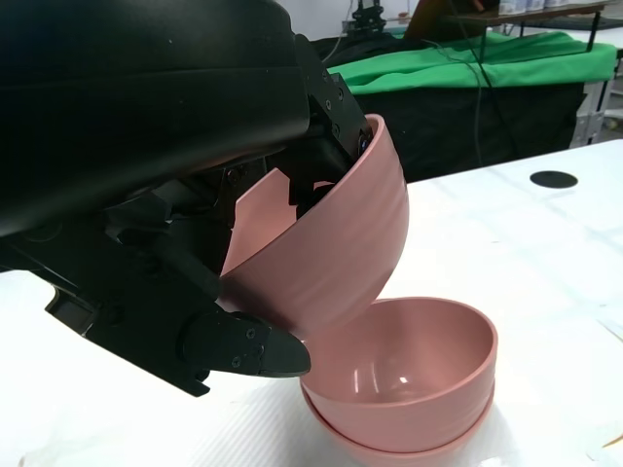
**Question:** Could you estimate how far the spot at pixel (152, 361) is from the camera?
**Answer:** 3.5 in

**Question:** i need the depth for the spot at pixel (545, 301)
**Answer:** 13.5 in

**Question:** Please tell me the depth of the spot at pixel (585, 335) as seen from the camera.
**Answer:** 12.0 in

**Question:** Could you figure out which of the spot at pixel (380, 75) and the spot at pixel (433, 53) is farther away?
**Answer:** the spot at pixel (433, 53)

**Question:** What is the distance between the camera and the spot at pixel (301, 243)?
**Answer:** 4.5 in

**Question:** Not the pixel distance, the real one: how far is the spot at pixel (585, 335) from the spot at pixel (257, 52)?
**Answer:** 13.5 in

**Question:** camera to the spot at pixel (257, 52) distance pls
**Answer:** 2.9 in

